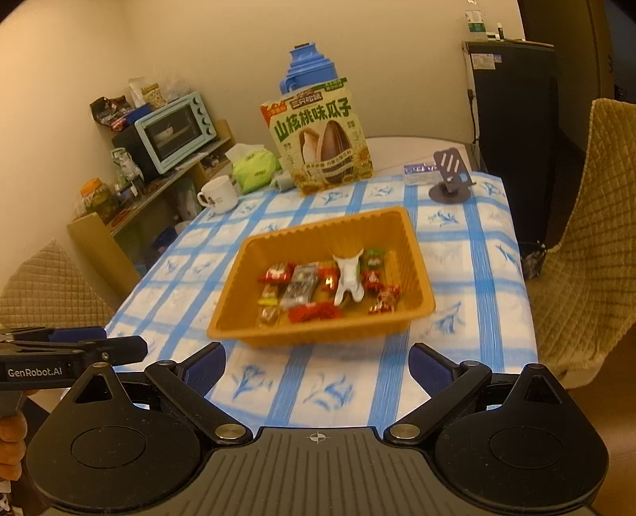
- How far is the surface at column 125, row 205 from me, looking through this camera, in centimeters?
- approx. 108.5 cm
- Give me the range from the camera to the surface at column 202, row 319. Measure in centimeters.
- approx. 48.0 cm
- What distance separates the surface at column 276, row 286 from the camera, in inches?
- approx. 18.3 in
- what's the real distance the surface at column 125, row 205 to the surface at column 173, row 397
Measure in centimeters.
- approx. 134.1 cm
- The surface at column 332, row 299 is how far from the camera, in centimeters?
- approx. 42.4 cm
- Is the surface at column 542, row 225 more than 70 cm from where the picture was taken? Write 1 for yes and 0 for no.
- 1
